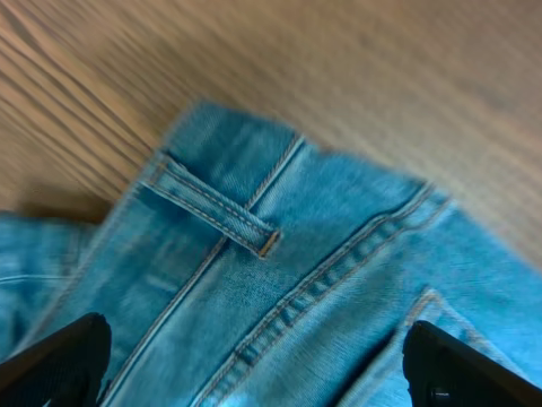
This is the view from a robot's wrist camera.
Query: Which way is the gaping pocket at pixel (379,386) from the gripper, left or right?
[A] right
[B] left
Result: A
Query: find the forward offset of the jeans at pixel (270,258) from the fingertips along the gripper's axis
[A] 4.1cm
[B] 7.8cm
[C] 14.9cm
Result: B
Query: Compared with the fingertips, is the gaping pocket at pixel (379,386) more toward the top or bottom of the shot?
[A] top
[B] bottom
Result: B
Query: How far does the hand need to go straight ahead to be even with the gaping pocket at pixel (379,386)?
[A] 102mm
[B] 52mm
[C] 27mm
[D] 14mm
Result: B
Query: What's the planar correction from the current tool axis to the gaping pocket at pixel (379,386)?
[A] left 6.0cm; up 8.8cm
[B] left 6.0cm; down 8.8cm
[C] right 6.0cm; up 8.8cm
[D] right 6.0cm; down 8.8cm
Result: D
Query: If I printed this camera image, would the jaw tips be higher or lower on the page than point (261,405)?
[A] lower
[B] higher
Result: B
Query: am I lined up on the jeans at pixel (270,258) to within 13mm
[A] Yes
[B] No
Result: B
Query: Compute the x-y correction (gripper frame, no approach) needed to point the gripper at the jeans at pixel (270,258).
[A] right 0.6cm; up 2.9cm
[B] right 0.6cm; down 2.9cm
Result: B
